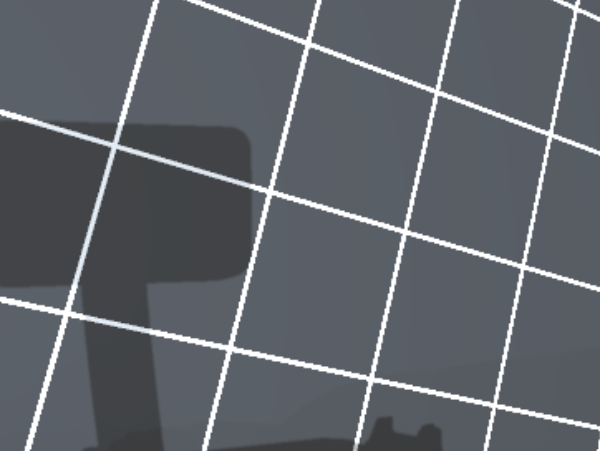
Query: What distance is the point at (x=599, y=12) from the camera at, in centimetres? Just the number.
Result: 23.5
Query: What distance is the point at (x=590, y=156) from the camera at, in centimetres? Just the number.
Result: 23.4
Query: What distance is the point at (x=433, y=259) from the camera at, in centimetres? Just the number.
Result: 21.1
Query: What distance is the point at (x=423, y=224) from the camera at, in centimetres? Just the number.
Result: 21.0
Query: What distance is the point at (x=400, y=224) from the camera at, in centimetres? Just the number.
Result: 20.7
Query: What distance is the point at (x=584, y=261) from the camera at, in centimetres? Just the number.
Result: 23.3
